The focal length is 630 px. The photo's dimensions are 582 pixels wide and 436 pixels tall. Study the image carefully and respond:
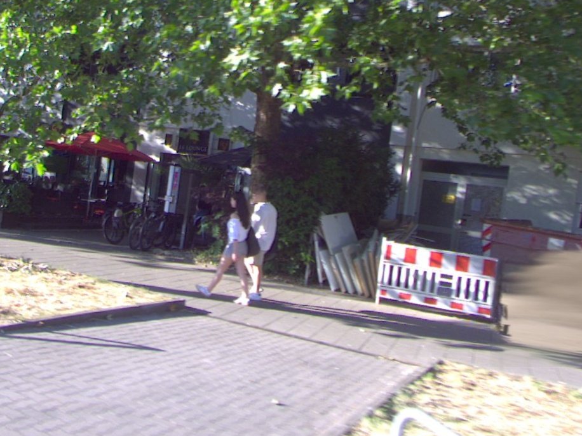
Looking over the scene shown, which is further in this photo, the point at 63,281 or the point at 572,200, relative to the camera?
the point at 572,200

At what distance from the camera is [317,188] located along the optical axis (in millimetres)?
11702

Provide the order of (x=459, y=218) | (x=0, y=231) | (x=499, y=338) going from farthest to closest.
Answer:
(x=459, y=218) > (x=0, y=231) > (x=499, y=338)

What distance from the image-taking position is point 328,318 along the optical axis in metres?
9.30

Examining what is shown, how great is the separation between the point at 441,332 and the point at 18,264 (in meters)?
6.20

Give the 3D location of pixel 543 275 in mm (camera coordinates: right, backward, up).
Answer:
(3804, -10601, -838)

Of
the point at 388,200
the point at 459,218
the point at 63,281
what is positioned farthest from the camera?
the point at 459,218

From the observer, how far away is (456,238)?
17605 mm

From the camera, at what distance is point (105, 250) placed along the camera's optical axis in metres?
13.4

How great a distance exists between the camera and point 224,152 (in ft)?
55.4

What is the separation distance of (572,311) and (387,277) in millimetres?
3167

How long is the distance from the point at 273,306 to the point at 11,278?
3.89 metres

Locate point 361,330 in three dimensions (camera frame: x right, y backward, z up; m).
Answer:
(0.89, -8.81, -1.44)

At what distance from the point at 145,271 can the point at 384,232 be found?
235 inches

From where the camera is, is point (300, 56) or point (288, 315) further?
point (288, 315)

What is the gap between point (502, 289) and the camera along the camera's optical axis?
12553mm

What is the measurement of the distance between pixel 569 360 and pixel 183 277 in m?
5.78

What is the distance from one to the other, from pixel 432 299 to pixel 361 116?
8.19m

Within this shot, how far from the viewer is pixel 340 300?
11114mm

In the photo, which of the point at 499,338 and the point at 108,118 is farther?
the point at 499,338

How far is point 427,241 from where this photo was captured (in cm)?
1453

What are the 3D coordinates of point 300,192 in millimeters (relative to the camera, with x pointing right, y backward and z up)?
(139, -11712, 449)

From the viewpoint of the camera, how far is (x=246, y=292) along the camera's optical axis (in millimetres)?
9155
